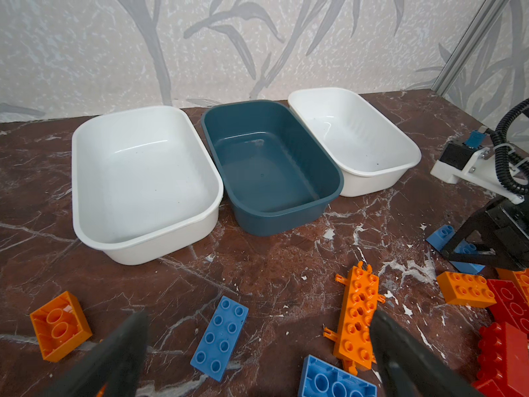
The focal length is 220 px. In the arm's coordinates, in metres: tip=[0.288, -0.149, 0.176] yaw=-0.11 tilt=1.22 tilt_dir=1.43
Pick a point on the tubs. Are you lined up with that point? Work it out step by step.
Tubs: pixel (154, 247)
Spot straight below the gripper: (242, 379)
Offset right in the image: about -0.106 m
Offset up in the image: about 0.109 m
Image right, in the arm's axes = (cos(yaw), sin(yaw)) = (cos(-0.11), sin(-0.11)) = (0.994, -0.110)
Image up, in the arm's axes = (-sin(yaw), cos(yaw)) = (0.110, 0.994)
Move = offset right * image right + offset up * image up = -0.106 * (0.994, -0.110) + 0.109 * (0.110, 0.994) = (-0.093, 0.120) m
Goal = tip + move = (0.288, -0.149) + (-0.093, 0.120) = (0.195, -0.029) m
Length of the move = sqrt((-0.093)^2 + 0.120^2) = 0.152 m
Lined up (within 0.02 m)? 0.152 >= 0.02, so no
